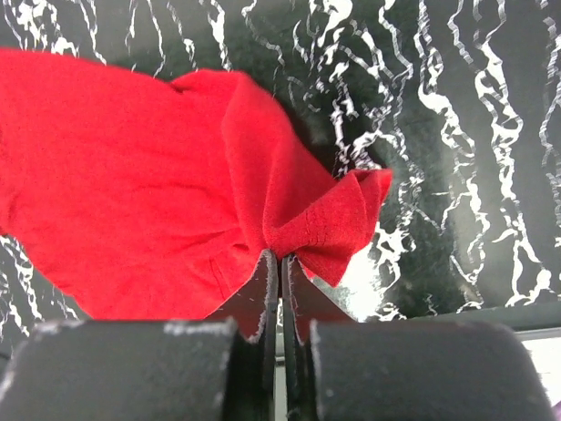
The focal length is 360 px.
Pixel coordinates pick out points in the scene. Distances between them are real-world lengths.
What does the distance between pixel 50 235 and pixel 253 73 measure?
33.0cm

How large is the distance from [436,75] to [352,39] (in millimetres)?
92

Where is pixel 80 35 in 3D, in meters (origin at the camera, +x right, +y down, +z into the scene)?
(-0.229, -0.199, 0.407)

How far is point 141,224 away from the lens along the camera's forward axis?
1.412ft

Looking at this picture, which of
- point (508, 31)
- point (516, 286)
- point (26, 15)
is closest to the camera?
point (508, 31)

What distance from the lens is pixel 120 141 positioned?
41.8cm

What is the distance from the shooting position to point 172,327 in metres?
0.034

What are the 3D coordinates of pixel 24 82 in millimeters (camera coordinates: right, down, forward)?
(-306, -153, 426)

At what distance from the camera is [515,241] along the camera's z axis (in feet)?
1.224

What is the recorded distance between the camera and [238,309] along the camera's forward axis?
88mm

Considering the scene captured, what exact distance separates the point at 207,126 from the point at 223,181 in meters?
0.064

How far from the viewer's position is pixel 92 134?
421 mm

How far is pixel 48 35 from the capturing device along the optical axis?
413 mm

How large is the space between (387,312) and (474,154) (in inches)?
7.74

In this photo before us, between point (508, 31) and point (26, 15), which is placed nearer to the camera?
point (508, 31)

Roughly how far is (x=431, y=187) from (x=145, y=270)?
350 mm

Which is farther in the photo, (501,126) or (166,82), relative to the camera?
(166,82)

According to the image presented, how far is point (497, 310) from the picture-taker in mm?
389

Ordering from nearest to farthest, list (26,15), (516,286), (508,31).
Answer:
(508,31) → (516,286) → (26,15)

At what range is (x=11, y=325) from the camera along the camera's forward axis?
497 millimetres

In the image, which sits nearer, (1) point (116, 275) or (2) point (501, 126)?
(2) point (501, 126)

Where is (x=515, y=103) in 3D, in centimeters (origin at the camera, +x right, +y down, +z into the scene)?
(23.4, -10.7, 35.0)

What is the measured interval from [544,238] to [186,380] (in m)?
0.442
